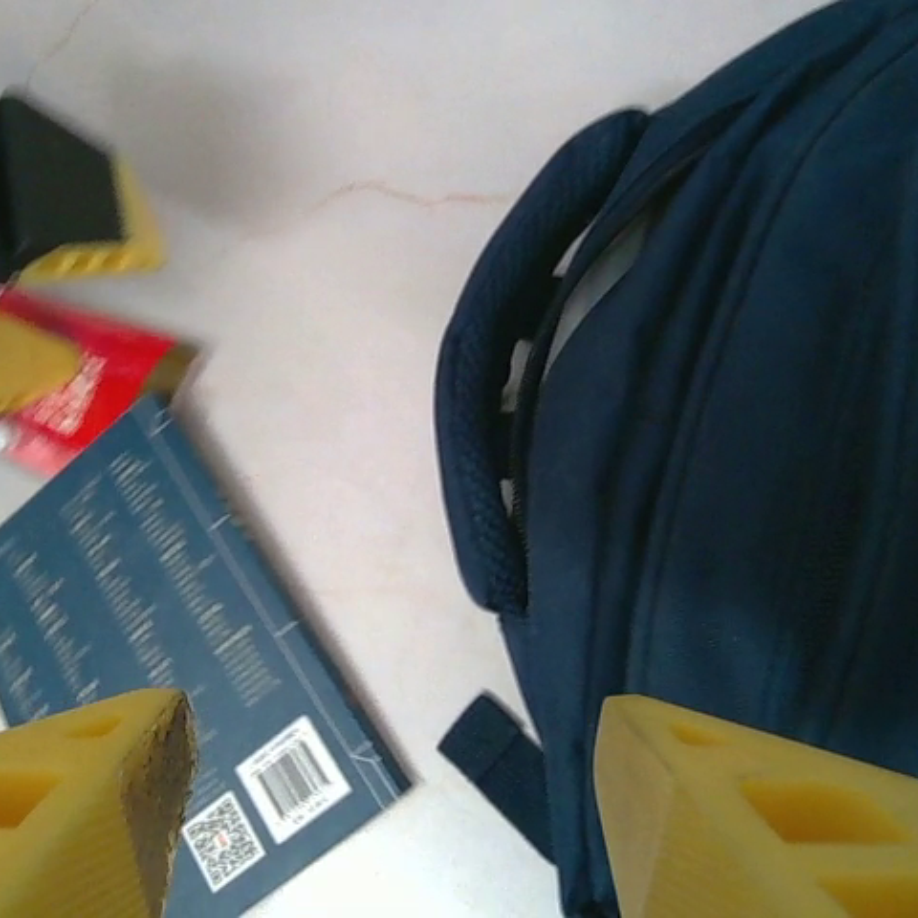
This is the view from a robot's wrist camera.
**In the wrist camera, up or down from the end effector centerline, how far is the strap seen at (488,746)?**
Down: 12.2 cm.

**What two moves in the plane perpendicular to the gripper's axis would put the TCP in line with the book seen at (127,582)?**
Left: 10.7 cm, then down: 10.8 cm.

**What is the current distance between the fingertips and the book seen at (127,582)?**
23.4 cm.

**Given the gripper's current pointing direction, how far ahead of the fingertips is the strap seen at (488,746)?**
10.8 cm.

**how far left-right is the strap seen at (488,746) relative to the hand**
Right: 3.2 cm.

